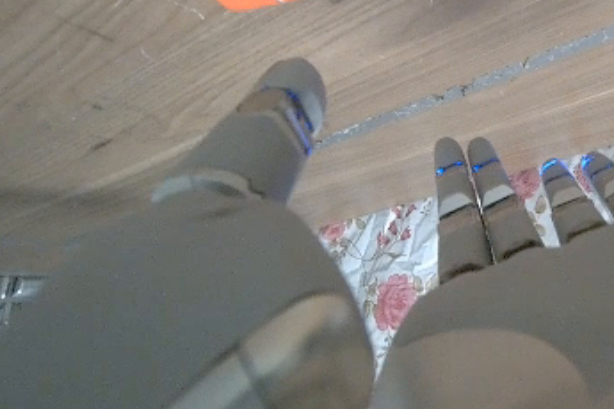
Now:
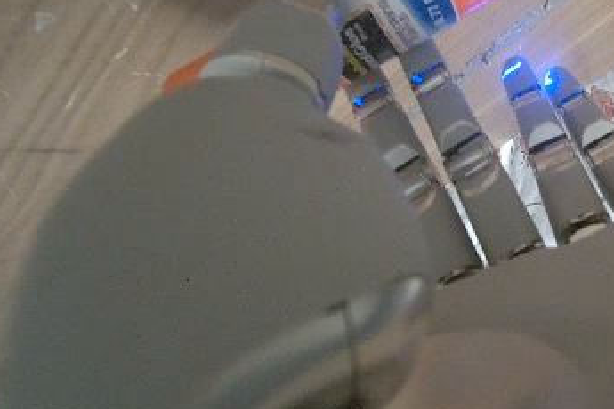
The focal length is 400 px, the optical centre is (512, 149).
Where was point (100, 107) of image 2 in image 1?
[138, 14]
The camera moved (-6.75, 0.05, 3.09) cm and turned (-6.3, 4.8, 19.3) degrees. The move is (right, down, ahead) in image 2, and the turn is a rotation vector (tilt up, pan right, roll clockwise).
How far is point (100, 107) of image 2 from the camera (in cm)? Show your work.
Same point in image 1: (138, 14)
Lens distortion: small, but non-square pixels can throw off triangulation
Depth by eye ~ 16.4 cm
